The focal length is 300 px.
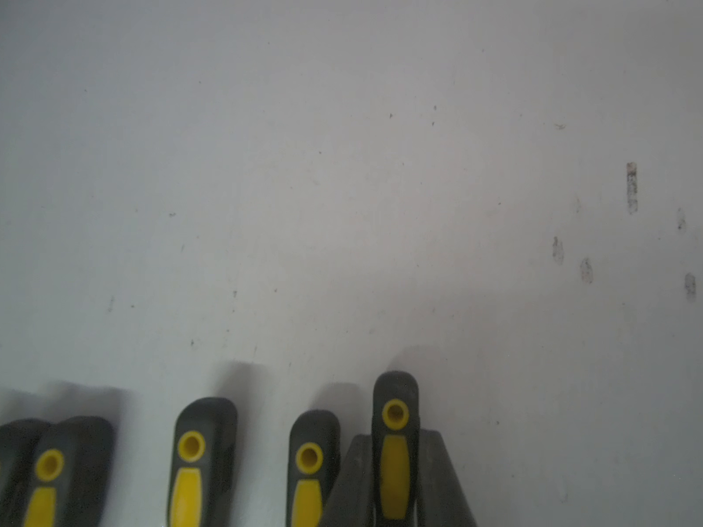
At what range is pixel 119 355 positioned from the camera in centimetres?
11.7

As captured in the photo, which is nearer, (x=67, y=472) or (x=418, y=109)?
(x=67, y=472)

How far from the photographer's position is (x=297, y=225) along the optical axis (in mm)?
127

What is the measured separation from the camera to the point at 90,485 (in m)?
0.100

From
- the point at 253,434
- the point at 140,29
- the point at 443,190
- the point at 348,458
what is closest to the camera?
the point at 348,458

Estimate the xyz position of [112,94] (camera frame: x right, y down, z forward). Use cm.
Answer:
(-11.1, -7.4, 14.9)

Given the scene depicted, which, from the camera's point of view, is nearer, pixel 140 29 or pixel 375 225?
pixel 375 225

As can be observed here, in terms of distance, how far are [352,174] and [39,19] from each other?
0.175 meters

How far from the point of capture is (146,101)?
148mm

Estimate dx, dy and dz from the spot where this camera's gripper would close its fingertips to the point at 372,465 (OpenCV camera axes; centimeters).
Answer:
(-0.6, -0.3, -1.5)

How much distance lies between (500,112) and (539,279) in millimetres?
77

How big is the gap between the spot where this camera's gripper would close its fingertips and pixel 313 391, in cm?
3.3

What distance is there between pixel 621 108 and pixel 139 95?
22.9 cm

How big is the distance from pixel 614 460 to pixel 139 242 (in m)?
0.199

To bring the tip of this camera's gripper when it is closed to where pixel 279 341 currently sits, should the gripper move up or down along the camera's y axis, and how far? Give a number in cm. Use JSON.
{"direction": "up", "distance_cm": 2.6}

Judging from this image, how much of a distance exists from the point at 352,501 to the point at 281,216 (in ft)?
0.322

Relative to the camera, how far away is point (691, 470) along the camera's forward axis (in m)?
0.095

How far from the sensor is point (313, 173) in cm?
13.3

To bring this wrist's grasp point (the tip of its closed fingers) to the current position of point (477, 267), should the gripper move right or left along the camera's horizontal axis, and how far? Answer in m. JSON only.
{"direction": "right", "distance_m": 0.041}

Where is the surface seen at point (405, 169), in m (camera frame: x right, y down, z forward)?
(0.025, -0.039, 0.132)

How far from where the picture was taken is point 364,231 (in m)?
0.125

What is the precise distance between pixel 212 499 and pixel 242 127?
0.443 feet

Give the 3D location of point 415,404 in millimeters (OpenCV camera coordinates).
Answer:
(19, 38, 84)

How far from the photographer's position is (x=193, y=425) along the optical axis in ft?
0.298

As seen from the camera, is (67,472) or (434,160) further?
(434,160)

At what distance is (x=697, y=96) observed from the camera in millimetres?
135

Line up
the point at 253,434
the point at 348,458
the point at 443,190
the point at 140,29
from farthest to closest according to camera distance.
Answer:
1. the point at 140,29
2. the point at 443,190
3. the point at 253,434
4. the point at 348,458
